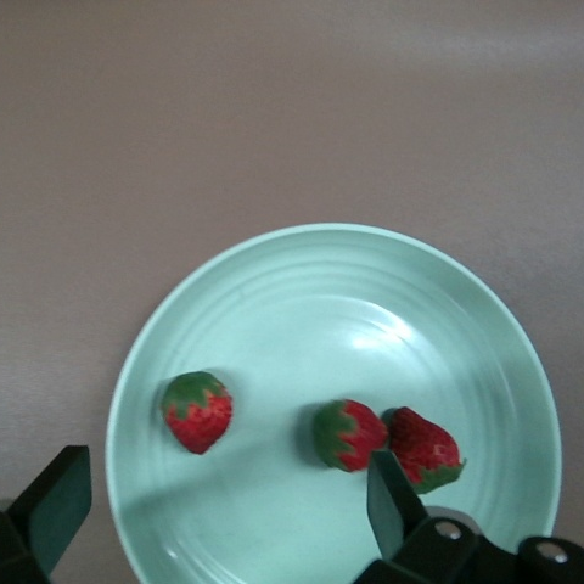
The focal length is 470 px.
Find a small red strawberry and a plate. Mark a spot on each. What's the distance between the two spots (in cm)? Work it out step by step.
Small red strawberry: pixel (197, 402), depth ≈ 19.8 cm
Plate: pixel (308, 315), depth ≈ 22.9 cm
Gap across the image ≈ 6.1 cm
Depth gap = 22.9 − 19.8 = 3.1 cm
Distance = √(gap across the image² + depth gap²) = √(6.1² + 3.1²) = 6.8 cm
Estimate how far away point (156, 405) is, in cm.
21.4
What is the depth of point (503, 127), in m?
0.253
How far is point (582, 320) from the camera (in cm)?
24.2
